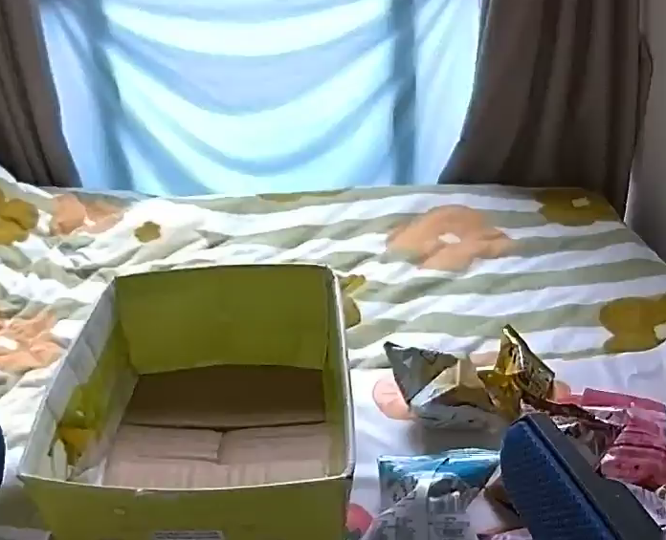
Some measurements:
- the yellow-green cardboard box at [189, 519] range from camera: 0.40 m
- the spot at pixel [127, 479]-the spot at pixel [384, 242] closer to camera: the spot at pixel [127, 479]
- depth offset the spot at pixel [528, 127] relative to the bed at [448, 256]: 0.26 m
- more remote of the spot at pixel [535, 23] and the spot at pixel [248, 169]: the spot at pixel [248, 169]
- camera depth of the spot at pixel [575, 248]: 1.35 m
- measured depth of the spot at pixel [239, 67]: 1.63 m
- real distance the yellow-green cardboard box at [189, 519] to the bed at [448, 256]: 1.05 m
